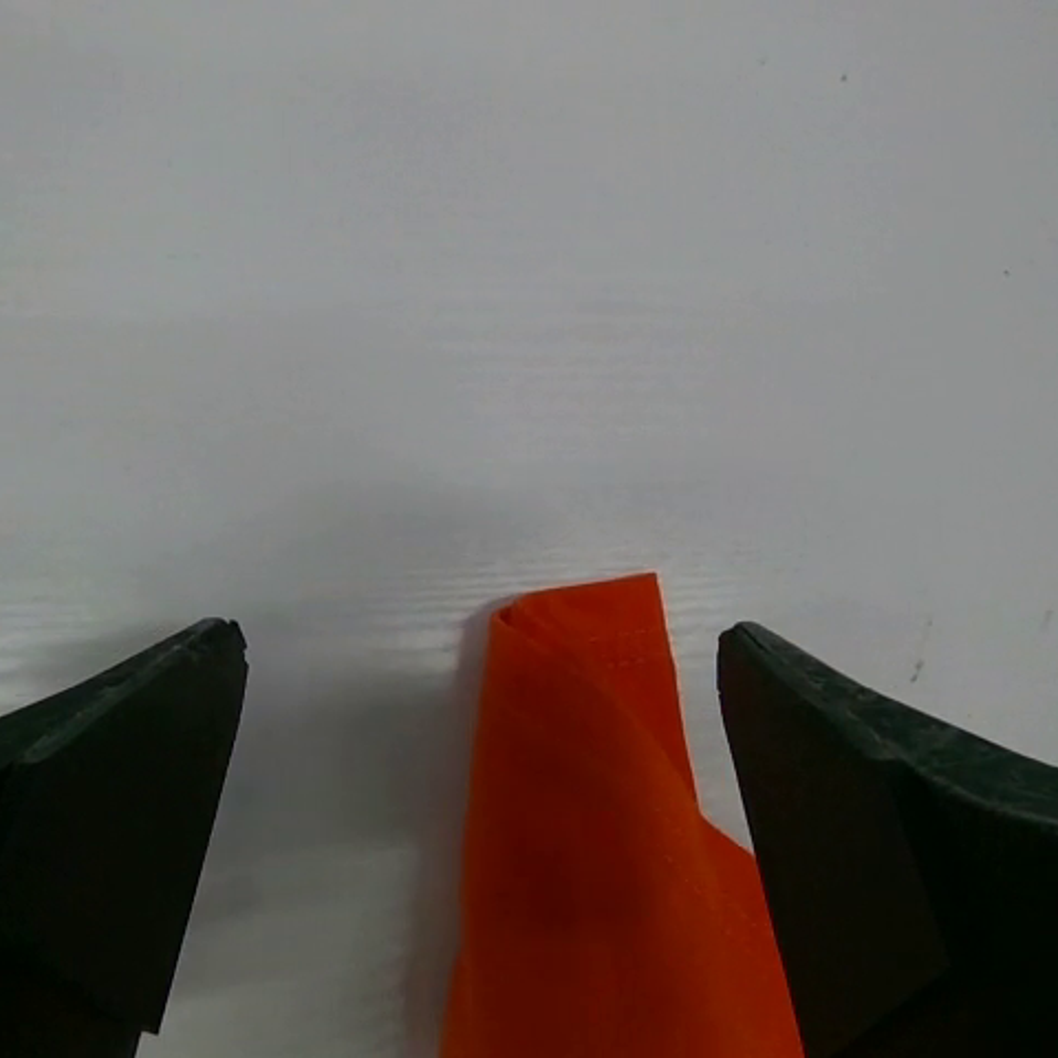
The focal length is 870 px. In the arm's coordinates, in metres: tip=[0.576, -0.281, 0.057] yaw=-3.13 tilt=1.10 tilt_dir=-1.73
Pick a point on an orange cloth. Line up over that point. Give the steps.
Orange cloth: pixel (613, 920)
Going straight down, the gripper lands at: (453, 643)
Gap right in the image: about 0.028 m
Gap up in the image: about -0.051 m
Image right, in the arm's axes = (cos(yaw), sin(yaw)) = (cos(-3.13), sin(-3.13)) = (-1.000, -0.012)
Image up, in the arm's axes = (-sin(yaw), cos(yaw)) = (0.012, -1.000)
Move = gap right * image right + gap up * image up = 0.028 * (-1.000, -0.012) + (-0.051) * (0.012, -1.000) = (-0.029, 0.051) m
New position = tip + move = (0.576, -0.281) + (-0.029, 0.051) = (0.547, -0.230) m
Length of the move = sqrt((-0.029)^2 + 0.051^2) = 0.059 m
Lined up already (within 0.02 m)? 0.059 >= 0.02, so no
